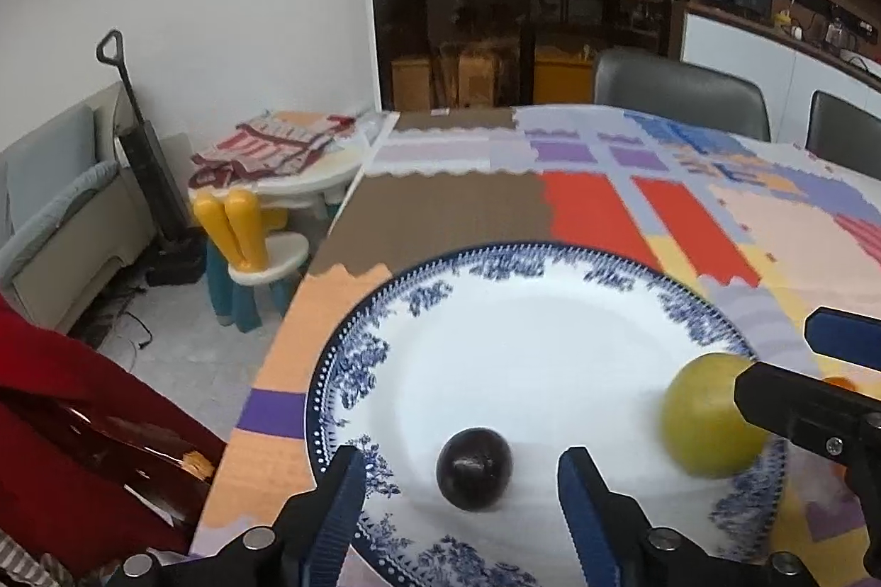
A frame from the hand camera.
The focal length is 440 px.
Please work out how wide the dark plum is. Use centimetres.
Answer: 2.6 cm
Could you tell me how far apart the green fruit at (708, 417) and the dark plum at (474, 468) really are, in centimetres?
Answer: 8.6 cm
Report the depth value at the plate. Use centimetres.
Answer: 19.2 cm
